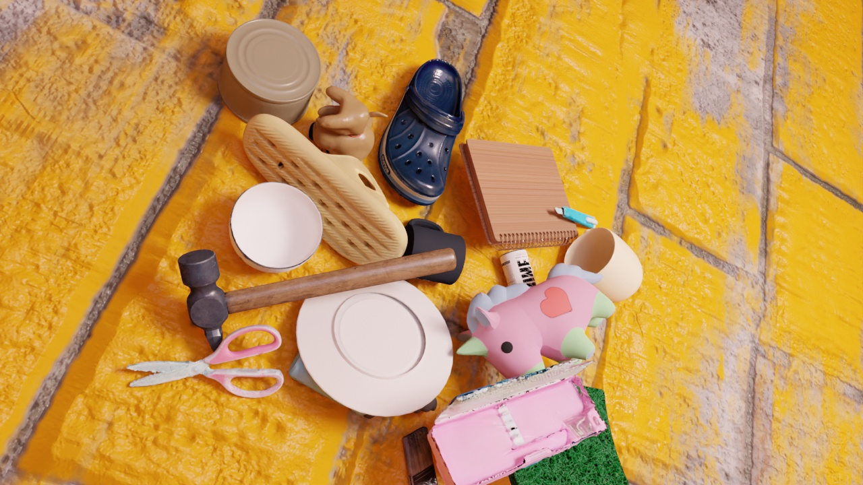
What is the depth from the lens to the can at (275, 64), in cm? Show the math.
Edges: (273, 19), (273, 115)
Real size across the line of sight ≈ 13.1 cm
Size in the image = 115 - 19 = 96 px
Focal length ≈ 620 px
Depth = focal length × real size / size in the image = 620 × 13.1 / 96 = 84.6 cm
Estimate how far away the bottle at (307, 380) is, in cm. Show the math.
Edges: (295, 356), (369, 418)
Real size across the line of sight ≈ 12.0 cm
Size in the image = √((369 - 295)² + (418 - 356)²) = 97 px
Depth = focal length × real size / size in the image = 620 × 12.0 / 97 = 76.7 cm
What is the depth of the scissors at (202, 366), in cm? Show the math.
Edges: (129, 384), (283, 376)
Real size across the line of sight ≈ 17.8 cm
Size in the image = √((283 - 129)² + (384 - 376)²) = 154 px
Depth = focal length × real size / size in the image = 620 × 17.8 / 154 = 71.7 cm
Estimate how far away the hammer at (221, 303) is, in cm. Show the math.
Edges: (204, 333), (453, 249)
Real size across the line of sight ≈ 31.5 cm
Size in the image = √((453 - 204)² + (333 - 249)²) = 263 px
Depth = focal length × real size / size in the image = 620 × 31.5 / 263 = 74.3 cm
